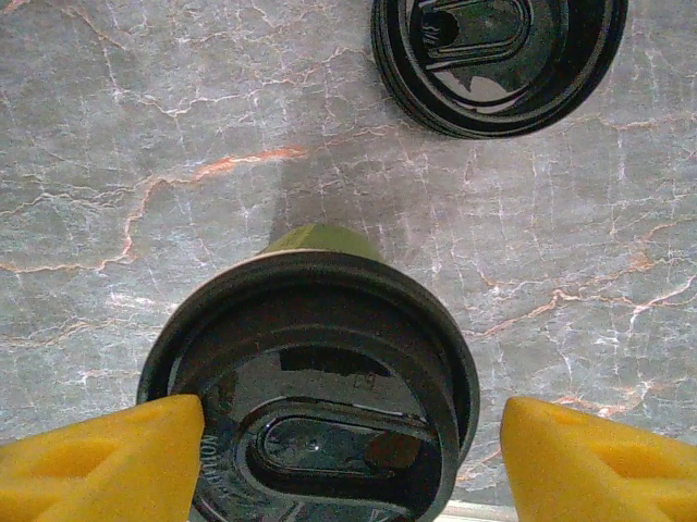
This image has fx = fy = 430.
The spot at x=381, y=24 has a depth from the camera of 6.0 inches.
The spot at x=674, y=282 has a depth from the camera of 9.0 inches.
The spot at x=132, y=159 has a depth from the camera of 8.0 inches.
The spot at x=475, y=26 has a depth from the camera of 6.5 inches.
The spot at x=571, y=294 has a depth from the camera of 9.0 inches.
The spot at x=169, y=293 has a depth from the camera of 8.7 inches.
